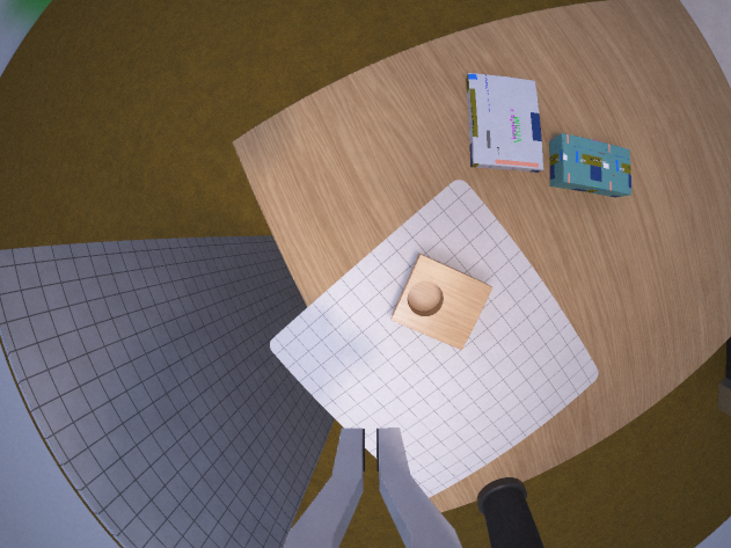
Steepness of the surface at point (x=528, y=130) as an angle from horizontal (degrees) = 0
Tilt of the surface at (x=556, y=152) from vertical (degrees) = 0
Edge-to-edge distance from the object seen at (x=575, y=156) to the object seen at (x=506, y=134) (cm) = 1.9
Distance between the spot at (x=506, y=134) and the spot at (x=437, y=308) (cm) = 24.4
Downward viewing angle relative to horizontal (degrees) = 80
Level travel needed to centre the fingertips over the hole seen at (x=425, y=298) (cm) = 4.1
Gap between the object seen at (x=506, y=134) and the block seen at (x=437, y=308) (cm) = 13.3
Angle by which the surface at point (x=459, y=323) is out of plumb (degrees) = 90
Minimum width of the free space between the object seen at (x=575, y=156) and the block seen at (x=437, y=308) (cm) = 16.4
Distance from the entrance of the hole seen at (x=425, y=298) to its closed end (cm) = 2.9
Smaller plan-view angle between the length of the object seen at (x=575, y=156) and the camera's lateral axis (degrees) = 2
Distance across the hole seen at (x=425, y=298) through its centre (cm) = 4.4
